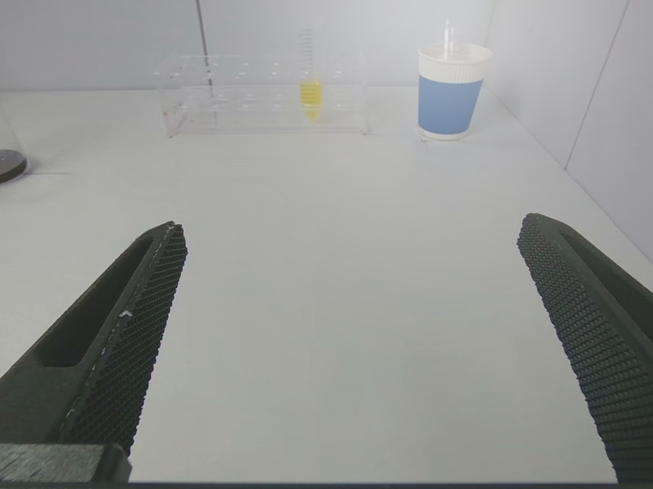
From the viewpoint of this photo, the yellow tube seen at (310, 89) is 0.50 meters away.
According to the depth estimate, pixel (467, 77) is 0.46 meters from the camera.
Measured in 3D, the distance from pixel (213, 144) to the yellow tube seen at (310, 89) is 0.13 meters.
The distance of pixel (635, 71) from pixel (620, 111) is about 0.03 meters.
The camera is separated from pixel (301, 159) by 0.47 meters.
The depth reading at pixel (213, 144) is 0.50 meters.
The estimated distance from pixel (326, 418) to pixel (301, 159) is 0.30 meters.
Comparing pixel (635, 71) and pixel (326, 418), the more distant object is pixel (635, 71).
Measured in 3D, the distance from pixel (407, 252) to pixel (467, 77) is 0.22 meters.
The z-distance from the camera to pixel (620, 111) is 0.37 meters.
